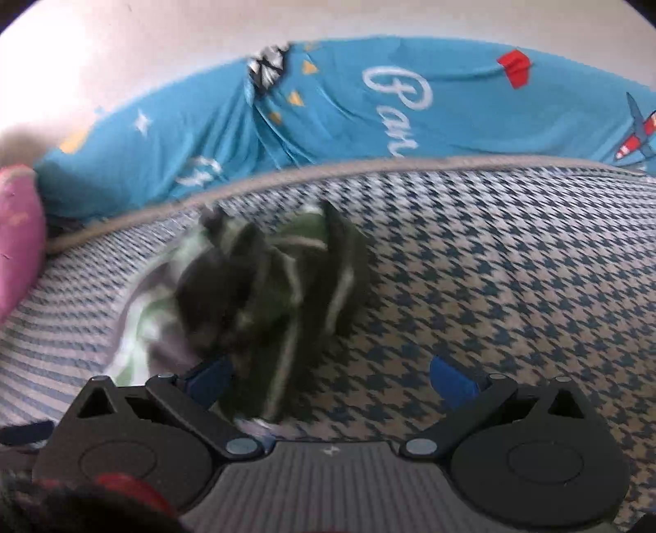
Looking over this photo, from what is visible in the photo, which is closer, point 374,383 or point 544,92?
point 374,383

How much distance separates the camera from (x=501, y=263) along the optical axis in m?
0.239

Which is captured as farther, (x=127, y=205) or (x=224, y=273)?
(x=127, y=205)

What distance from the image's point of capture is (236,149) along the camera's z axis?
363 mm

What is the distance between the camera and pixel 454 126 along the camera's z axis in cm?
33.0

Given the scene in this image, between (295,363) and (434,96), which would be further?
(434,96)

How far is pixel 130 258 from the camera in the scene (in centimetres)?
33.8

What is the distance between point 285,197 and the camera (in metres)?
0.351

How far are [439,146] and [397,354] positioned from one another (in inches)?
10.92

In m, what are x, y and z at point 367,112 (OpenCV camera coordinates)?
(0.044, -0.211, 0.332)

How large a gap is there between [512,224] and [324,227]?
191 millimetres

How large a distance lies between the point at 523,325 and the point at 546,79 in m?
0.358

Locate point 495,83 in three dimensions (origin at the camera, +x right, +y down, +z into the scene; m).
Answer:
(0.212, -0.260, 0.291)

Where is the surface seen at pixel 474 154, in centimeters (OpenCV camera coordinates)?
(18.8, -17.1, 34.4)

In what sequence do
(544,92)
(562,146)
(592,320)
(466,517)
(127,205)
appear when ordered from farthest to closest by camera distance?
(127,205)
(562,146)
(544,92)
(592,320)
(466,517)

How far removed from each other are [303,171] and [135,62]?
14.65 inches

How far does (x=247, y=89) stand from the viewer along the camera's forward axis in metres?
0.320

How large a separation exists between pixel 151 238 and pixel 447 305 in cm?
36.2

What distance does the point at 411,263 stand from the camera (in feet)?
0.849

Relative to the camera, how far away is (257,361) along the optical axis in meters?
0.193

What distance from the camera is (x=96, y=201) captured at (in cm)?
40.4

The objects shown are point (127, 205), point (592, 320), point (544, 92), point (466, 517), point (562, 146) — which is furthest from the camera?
point (127, 205)

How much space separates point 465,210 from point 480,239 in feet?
0.143
